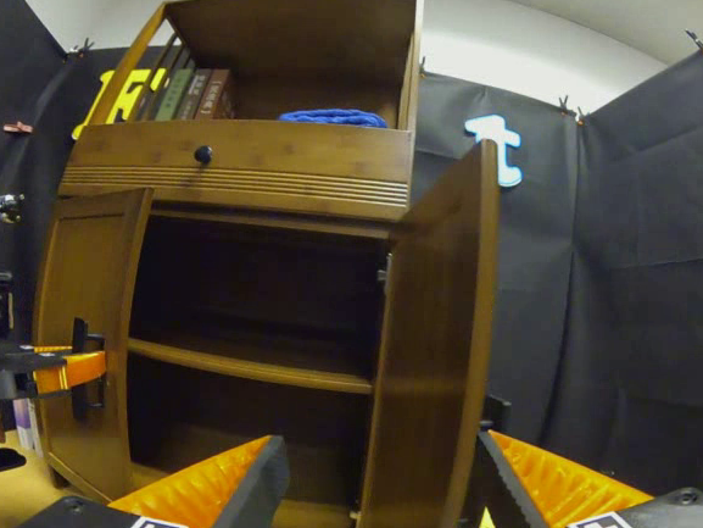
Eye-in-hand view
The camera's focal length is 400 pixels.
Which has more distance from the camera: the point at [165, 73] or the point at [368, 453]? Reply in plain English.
That would be the point at [165, 73].

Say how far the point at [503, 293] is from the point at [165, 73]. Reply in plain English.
Best guess: 111.9 centimetres.

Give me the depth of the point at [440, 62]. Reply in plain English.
129.3 centimetres from the camera.

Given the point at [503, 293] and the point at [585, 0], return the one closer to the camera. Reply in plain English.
That would be the point at [503, 293].

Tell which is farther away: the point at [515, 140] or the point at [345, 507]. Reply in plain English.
I'd go with the point at [515, 140].

